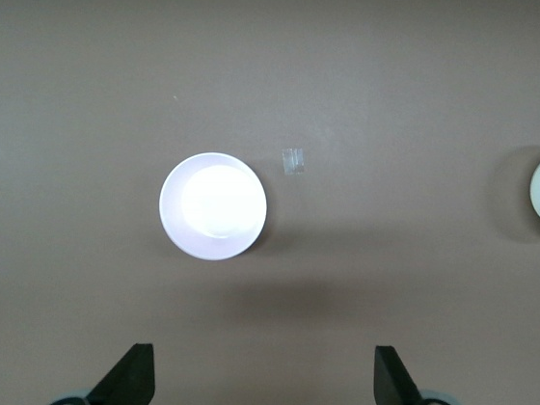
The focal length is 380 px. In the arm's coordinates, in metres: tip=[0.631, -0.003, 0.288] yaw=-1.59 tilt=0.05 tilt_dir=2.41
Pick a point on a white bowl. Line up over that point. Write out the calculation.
White bowl: at (212, 195)
Going straight down, the gripper lands at: (288, 233)
Gap right in the image ≈ -0.091 m
Gap up in the image ≈ 0.047 m
Image right, in the arm's axes = (cos(yaw), sin(yaw)) = (cos(-1.59), sin(-1.59)) = (-0.019, -1.000)
Image up, in the arm's axes = (-sin(yaw), cos(yaw)) = (1.000, -0.019)
Move = gap right × image right + gap up × image up = -0.091 × (-0.019, -1.000) + 0.047 × (1.000, -0.019) = (0.049, 0.090) m
New position = tip + move = (0.631, -0.003) + (0.049, 0.090) = (0.680, 0.087) m
Length of the move = √(0.049² + 0.090²) = 0.102 m
Lined up before moving (within 0.02 m)? 0.102 ≥ 0.02, so no
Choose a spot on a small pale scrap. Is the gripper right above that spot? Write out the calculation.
Small pale scrap: at (291, 154)
Going straight down, the gripper lands at: (288, 233)
Gap right in the image ≈ 0.005 m
Gap up in the image ≈ 0.094 m
Image right, in the arm's axes = (cos(yaw), sin(yaw)) = (cos(-1.59), sin(-1.59)) = (-0.019, -1.000)
Image up, in the arm's axes = (-sin(yaw), cos(yaw)) = (1.000, -0.019)
Move = gap right × image right + gap up × image up = 0.005 × (-0.019, -1.000) + 0.094 × (1.000, -0.019) = (0.094, -0.007) m
New position = tip + move = (0.631, -0.003) + (0.094, -0.007) = (0.725, -0.010) m
Length of the move = √(0.094² + (-0.007)²) = 0.094 m
Lined up (within 0.02 m)? 0.094 ≥ 0.02, so no
